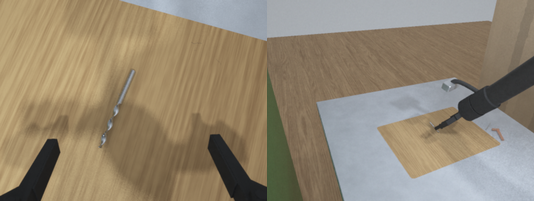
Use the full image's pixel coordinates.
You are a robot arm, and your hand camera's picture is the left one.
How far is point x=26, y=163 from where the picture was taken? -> 16.2 cm
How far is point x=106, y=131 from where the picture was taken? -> 16.0 cm
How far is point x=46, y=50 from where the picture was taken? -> 18.0 cm
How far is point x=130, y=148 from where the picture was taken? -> 16.1 cm
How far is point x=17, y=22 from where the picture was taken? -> 18.6 cm
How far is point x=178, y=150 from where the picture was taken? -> 16.0 cm
